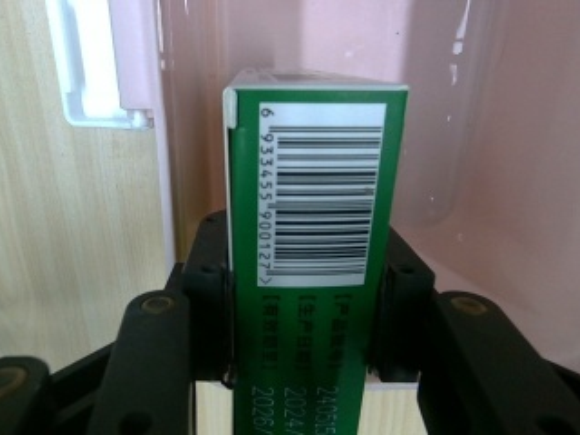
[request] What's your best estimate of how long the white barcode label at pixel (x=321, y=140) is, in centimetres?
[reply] 3.4 centimetres.
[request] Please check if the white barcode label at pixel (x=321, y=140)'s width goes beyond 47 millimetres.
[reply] No.
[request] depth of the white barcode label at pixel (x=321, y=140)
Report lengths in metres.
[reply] 0.068 metres.
